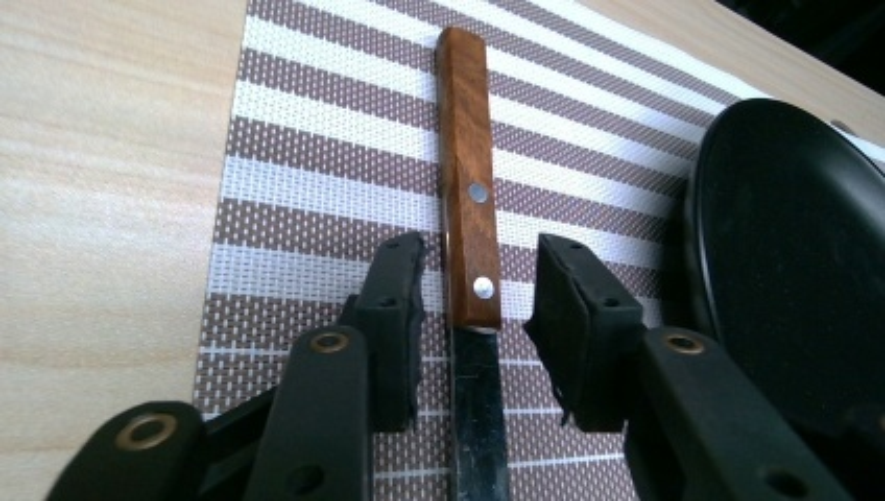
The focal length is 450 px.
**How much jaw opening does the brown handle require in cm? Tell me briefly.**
Around 1.4 centimetres, I'd say.

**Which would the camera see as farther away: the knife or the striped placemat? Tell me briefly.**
The striped placemat, it's more distant.

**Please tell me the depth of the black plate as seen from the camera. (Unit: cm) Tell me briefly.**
Around 20.6 centimetres.

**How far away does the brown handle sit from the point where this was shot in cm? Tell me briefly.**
Maybe 13.8 centimetres.

